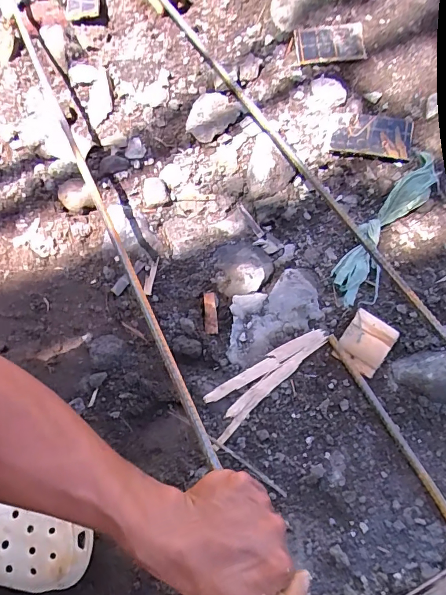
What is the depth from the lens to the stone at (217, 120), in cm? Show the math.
Edges: (227, 97), (194, 138)
Physical span parallel to the image plane ≈ 8.2 cm
Span in the image = sqrt((227 - 194)^2 + (138 - 97)^2) = 53 px
Focal length ≈ 410 px
Distance from the camera = focal length * physical span / span in the image = 410 * 8.2 / 53 = 63.4 cm
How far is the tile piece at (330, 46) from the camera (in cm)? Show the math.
Edges: (295, 48), (363, 40)
Physical span parallel to the image plane ≈ 10.9 cm
Span in the image = sqrt((363 - 295)^2 + (48 - 40)^2) = 68 px
Distance from the camera = focal length * physical span / span in the image = 410 * 10.9 / 68 = 65.7 cm
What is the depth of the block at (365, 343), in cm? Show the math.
Edges: (386, 323), (356, 369)
Physical span parallel to the image plane ≈ 6.9 cm
Span in the image = sqrt((386 - 356)^2 + (369 - 323)^2) = 55 px
Distance from the camera = focal length * physical span / span in the image = 410 * 6.9 / 55 = 51.4 cm
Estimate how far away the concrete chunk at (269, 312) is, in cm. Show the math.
Edges: (226, 351), (318, 295)
Physical span parallel to the image plane ≈ 14.0 cm
Span in the image = sqrt((318 - 226)^2 + (351 - 295)^2) = 108 px
Distance from the camera = focal length * physical span / span in the image = 410 * 14.0 / 108 = 53.1 cm
